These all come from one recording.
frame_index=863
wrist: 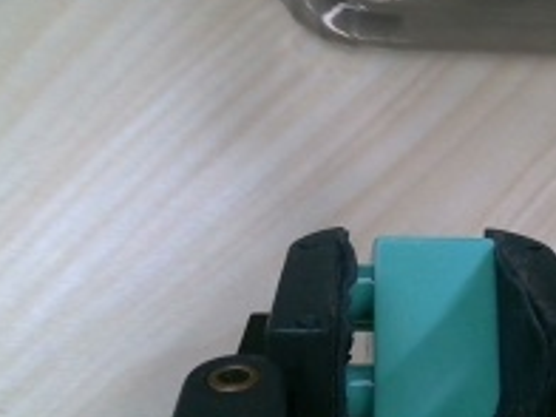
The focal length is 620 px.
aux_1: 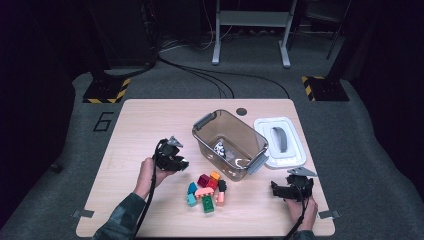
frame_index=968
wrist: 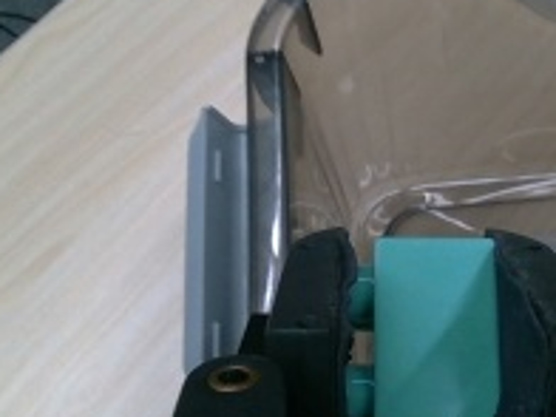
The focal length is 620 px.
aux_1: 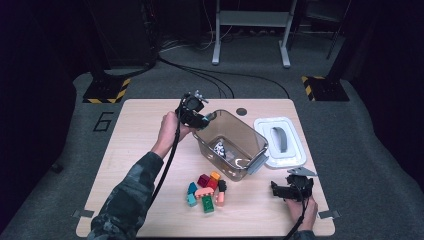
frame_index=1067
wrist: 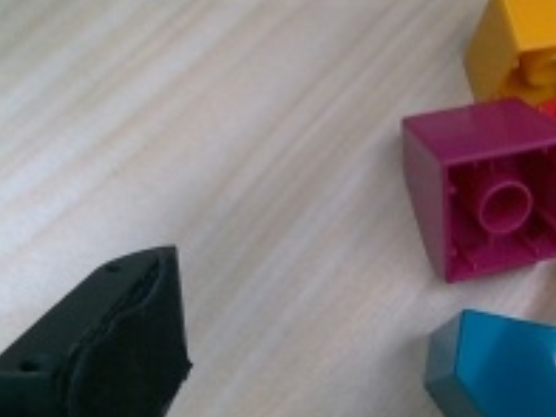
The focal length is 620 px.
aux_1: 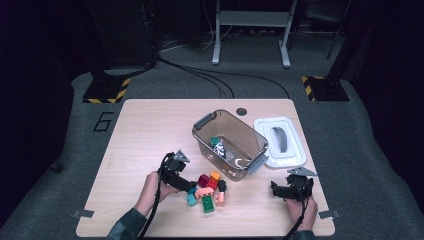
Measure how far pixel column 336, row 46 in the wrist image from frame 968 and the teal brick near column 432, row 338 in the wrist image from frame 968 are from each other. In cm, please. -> 12.9 centimeters
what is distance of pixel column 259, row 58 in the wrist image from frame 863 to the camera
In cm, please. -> 19.1 centimeters
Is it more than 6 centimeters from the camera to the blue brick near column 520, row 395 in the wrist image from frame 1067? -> yep
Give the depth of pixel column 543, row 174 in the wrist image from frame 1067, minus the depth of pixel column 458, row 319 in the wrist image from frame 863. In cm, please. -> 4.7 centimeters
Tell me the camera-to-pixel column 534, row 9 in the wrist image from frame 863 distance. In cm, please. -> 16.1 centimeters
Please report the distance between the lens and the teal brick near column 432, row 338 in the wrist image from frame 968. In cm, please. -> 9.1 centimeters
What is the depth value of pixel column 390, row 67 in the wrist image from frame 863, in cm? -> 18.6 centimeters
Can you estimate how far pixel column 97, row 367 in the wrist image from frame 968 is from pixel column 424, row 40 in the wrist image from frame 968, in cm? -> 19.8 centimeters
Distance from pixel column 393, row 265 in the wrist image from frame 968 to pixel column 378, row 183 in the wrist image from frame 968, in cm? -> 19.9 centimeters
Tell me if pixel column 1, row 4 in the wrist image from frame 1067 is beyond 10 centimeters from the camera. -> yep
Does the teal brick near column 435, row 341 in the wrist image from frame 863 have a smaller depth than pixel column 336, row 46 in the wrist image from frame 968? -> yep
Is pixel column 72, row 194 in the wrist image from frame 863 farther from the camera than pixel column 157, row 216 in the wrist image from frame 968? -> nope
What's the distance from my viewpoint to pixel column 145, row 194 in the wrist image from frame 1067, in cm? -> 16.2 centimeters
